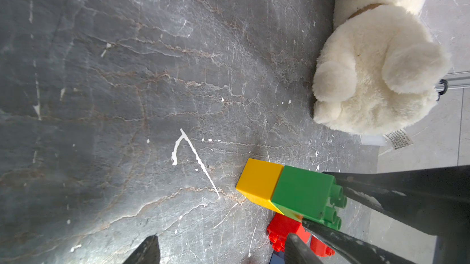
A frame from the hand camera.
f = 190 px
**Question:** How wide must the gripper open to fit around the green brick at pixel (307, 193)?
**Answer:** 3.3 cm.

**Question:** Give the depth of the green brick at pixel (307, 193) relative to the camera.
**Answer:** 14.2 cm.

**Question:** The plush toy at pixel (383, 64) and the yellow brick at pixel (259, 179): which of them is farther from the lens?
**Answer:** The plush toy.

